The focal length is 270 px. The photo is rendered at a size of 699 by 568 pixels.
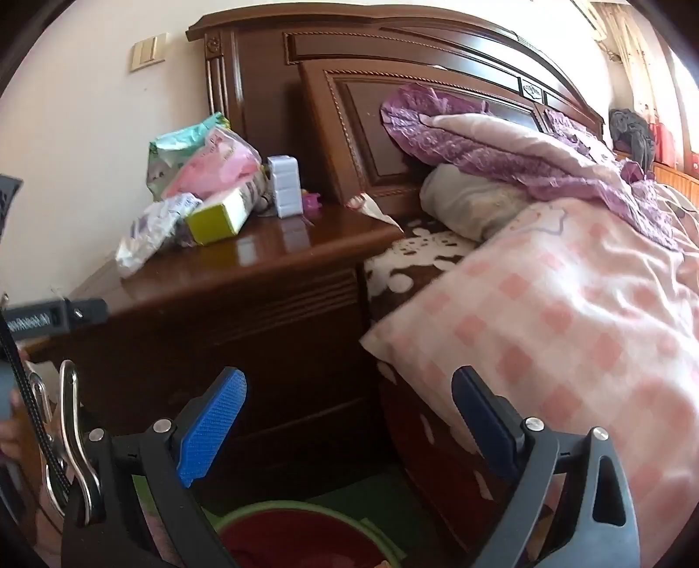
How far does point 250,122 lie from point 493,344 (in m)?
0.550

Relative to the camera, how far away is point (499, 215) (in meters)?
0.269

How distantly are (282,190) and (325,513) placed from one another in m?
0.390

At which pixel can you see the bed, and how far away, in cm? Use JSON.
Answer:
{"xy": [546, 306], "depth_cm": 11.3}

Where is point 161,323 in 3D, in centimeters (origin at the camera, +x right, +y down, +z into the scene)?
(-14.7, 2.4, 17.1)

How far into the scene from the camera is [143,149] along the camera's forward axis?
0.380 m

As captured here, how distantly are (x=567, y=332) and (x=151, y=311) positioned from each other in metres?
0.262

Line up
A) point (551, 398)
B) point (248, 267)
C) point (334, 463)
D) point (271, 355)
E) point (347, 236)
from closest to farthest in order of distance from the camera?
point (551, 398)
point (248, 267)
point (347, 236)
point (271, 355)
point (334, 463)

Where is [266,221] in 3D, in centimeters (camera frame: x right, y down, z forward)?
(-10.6, -8.9, 32.1)

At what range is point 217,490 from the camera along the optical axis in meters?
0.339

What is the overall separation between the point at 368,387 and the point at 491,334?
24.5 cm

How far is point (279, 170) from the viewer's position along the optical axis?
0.942 ft

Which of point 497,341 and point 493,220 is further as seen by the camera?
point 493,220

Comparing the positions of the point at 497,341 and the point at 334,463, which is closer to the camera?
the point at 497,341

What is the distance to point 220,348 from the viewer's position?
0.774 feet

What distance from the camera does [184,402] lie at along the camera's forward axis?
0.246 metres

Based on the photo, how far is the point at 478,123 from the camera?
318 mm

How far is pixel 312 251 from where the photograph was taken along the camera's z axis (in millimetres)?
203
